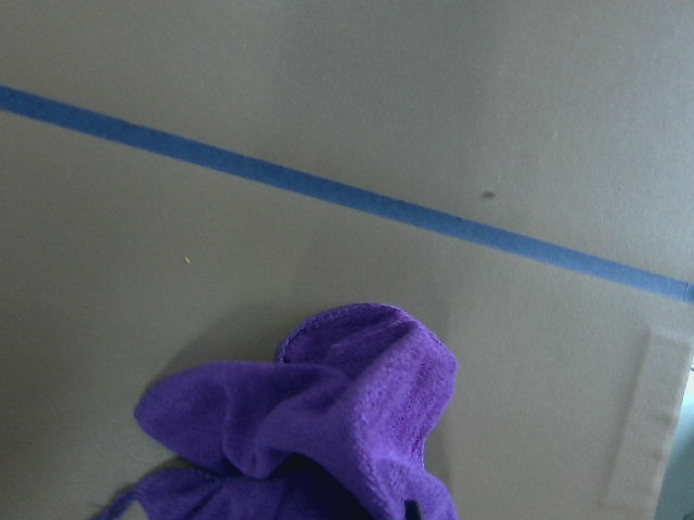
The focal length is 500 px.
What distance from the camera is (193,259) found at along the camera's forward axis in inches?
8.93

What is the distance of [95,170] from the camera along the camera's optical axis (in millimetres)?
217

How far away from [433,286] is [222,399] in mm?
112

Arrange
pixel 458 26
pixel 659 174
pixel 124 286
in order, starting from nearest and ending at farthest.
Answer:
pixel 124 286
pixel 458 26
pixel 659 174

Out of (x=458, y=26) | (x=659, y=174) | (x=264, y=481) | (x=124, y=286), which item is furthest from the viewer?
(x=659, y=174)

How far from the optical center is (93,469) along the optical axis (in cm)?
22.3

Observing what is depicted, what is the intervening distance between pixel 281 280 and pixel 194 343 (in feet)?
0.160

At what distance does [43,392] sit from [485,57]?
257 mm

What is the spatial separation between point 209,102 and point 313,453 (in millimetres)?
156

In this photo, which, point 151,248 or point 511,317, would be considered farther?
point 511,317

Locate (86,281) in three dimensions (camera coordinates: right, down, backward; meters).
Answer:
(-0.114, 0.010, -0.219)

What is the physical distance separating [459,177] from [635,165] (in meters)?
0.101

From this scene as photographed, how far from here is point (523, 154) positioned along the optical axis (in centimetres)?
25.6

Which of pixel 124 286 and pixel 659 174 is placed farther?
pixel 659 174

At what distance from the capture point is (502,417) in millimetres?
259

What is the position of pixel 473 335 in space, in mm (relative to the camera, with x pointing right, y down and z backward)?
(63, 39, -255)

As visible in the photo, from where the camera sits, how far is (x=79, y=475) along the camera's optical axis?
22.2 centimetres

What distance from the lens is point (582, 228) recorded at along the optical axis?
0.865 feet

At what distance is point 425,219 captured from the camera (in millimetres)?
247

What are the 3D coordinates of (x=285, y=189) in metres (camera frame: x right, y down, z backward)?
(-0.029, -0.032, -0.234)

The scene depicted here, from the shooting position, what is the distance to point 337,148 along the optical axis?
23.7 cm

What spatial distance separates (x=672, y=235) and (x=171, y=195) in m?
0.262

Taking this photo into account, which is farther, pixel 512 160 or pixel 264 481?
pixel 512 160
